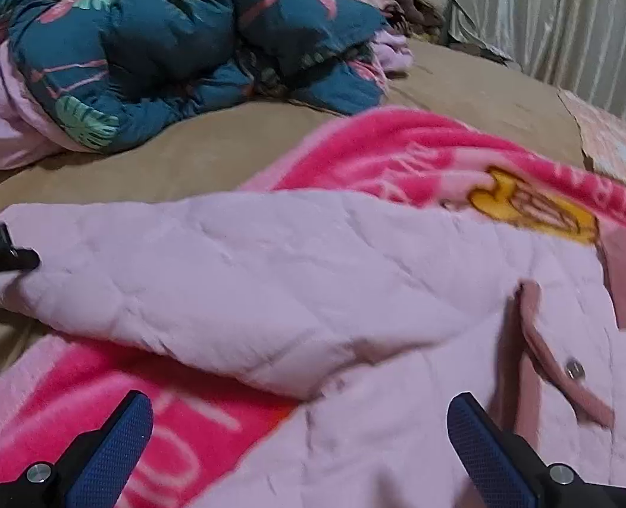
> In this picture, how far from the camera is the pale pink quilted jacket located at (422, 440), in m? If something is missing from the image, reply N/A.
approximately 0.153 m
> How far does the hot pink printed blanket located at (422, 153) lie from the point of view of this shot, in m? If something is missing from the image, reply N/A.
approximately 0.413 m
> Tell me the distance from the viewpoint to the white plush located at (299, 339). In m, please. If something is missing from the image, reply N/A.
N/A
> Is the point at (477, 176) located more distant from the camera compared to the point at (479, 116)? Yes or no?
no
